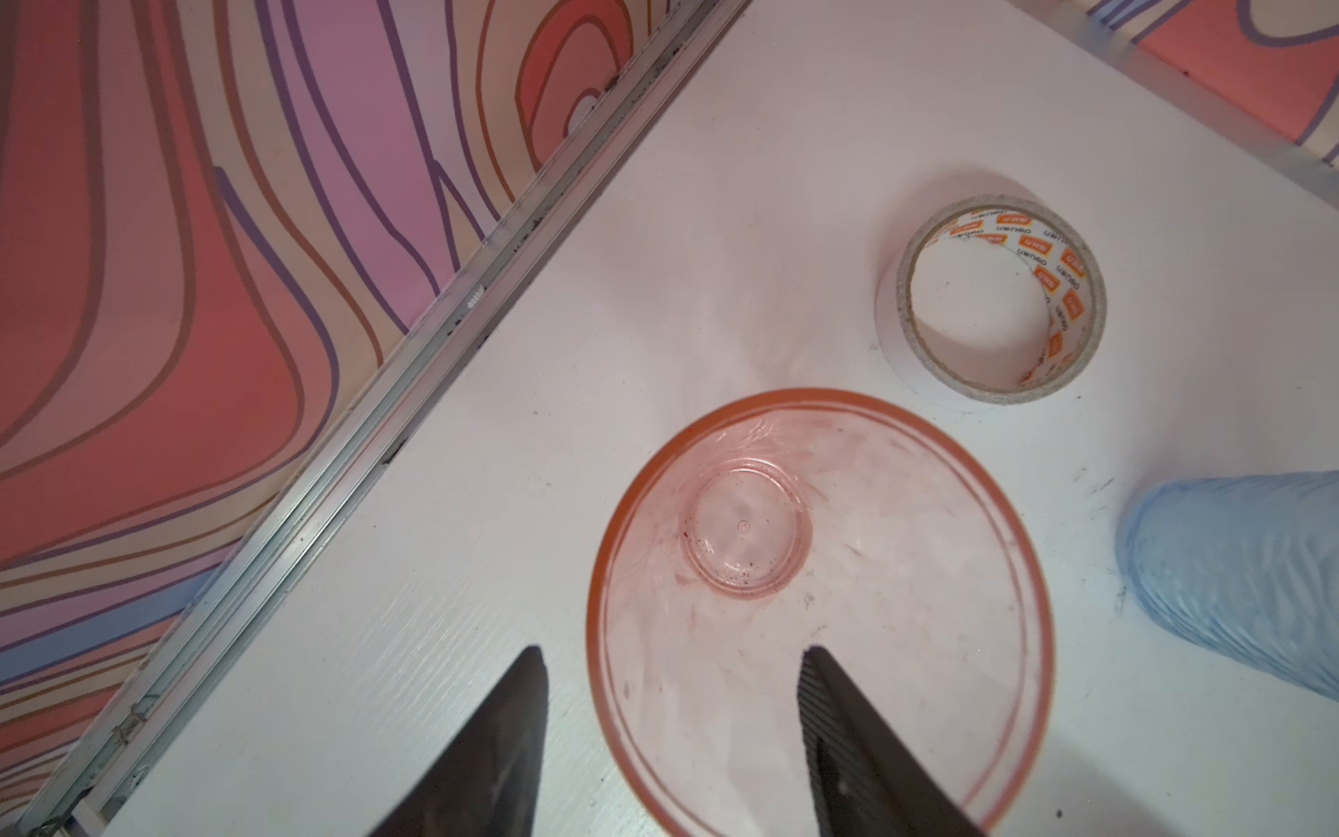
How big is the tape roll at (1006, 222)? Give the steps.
True span ≈ 8.9 cm
Edge pixels: (977, 196), (1001, 404)
Span in pixels = √((1001 - 977)² + (404 - 196)²) = 209 px
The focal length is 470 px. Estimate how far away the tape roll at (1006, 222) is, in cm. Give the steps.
Depth = focal length × true span / span in pixels = 470 × 8.9 / 209 = 20.0 cm
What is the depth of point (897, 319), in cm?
21.0
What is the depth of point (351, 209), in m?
0.218
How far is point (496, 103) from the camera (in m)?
0.247
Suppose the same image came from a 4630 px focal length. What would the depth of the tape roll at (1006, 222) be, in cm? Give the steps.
Depth = focal length × true span / span in pixels = 4630 × 8.9 / 209 = 197.2 cm
